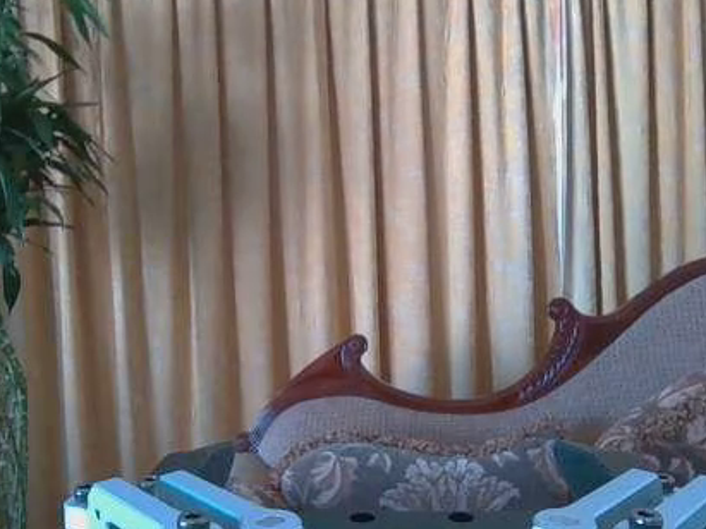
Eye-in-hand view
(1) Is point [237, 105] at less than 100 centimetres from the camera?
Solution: no
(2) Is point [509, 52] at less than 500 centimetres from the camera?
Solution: yes
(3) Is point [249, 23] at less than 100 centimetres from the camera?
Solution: no
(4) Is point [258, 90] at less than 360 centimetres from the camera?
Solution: yes
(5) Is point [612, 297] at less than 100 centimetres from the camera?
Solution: no
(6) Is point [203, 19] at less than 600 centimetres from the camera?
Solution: yes
